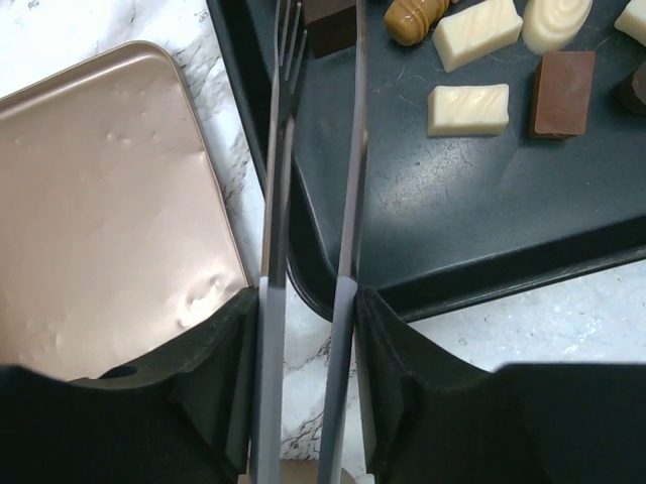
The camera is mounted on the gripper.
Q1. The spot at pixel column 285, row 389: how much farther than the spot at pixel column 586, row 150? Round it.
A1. 1 in

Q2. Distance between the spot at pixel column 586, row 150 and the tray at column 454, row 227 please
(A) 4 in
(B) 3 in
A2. B

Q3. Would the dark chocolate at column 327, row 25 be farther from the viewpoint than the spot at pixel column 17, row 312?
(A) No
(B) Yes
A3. A

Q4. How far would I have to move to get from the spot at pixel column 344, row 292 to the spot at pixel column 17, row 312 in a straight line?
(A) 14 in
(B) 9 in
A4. B

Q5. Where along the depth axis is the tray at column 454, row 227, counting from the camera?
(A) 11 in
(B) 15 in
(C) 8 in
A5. C

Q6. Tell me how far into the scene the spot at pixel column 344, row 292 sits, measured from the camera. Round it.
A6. 5 in

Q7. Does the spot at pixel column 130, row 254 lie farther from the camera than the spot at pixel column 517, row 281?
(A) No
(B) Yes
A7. B

